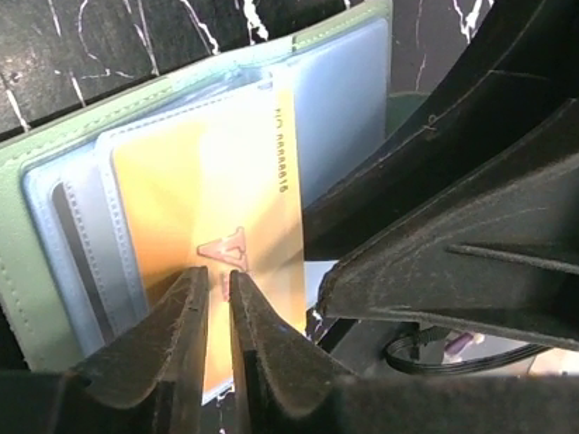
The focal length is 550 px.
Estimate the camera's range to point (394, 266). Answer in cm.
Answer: 15 centimetres
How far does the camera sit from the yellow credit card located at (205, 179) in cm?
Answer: 14 centimetres
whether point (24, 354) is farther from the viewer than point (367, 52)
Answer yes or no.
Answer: no
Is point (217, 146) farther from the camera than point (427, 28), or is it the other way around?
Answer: point (427, 28)
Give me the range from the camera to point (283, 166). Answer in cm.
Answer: 16 centimetres
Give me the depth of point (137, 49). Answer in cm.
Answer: 13 centimetres
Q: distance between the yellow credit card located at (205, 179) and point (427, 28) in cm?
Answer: 16 centimetres
